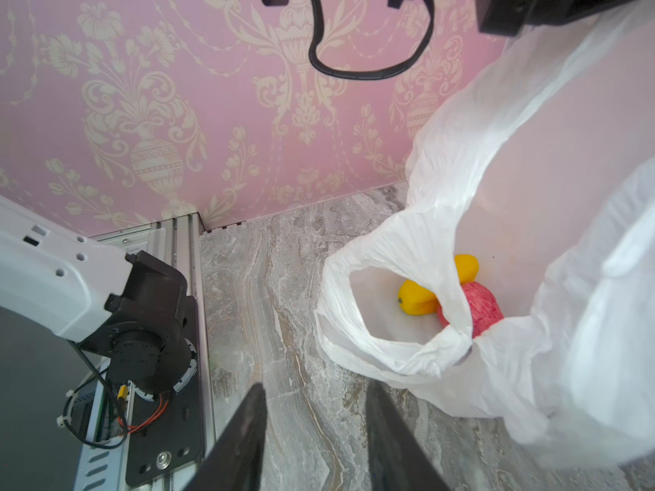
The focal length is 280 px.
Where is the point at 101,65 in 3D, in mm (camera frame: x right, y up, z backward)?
(-320, 237, -366)

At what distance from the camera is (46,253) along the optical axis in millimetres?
176

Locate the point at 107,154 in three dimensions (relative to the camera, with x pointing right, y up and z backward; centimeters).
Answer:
(-36.5, 14.0, -43.1)

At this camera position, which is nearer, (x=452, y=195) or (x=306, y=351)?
(x=452, y=195)

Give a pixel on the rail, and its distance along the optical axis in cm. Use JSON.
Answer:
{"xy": [197, 327], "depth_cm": 37.1}

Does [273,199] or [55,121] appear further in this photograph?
[273,199]

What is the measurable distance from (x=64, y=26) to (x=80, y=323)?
0.379 metres

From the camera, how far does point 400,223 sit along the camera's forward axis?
186mm

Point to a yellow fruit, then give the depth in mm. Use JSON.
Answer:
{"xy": [415, 299], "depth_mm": 370}

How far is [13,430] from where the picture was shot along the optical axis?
281 millimetres

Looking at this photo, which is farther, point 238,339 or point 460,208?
point 238,339

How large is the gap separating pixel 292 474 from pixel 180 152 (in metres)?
0.475

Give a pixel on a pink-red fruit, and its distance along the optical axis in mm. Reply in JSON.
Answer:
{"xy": [480, 308], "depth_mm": 335}

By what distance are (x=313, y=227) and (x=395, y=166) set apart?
0.299m

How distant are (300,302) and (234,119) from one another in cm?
32.3

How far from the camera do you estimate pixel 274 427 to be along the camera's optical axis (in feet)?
0.959

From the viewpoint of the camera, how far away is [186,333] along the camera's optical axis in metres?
0.359

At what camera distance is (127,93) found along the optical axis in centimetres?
39.5

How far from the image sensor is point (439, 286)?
19.4 cm

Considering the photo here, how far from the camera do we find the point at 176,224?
529 mm
